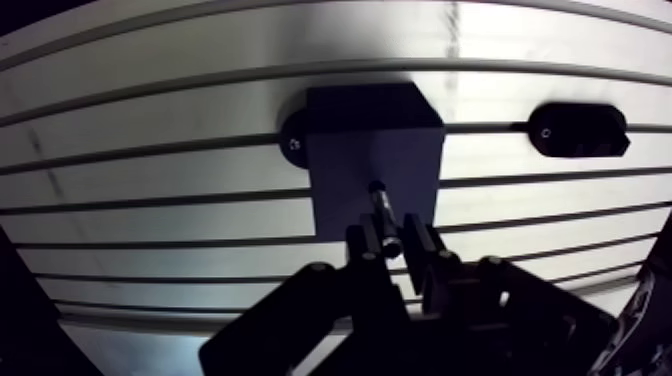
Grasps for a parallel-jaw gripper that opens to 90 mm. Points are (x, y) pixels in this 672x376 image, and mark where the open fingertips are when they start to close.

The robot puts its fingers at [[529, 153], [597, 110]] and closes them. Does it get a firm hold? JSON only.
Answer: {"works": false, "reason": "slips"}

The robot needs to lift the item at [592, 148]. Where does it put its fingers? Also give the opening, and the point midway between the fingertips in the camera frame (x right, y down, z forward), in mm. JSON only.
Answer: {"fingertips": [[562, 168], [565, 90]], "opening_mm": 73, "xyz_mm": [194, -48, 259]}

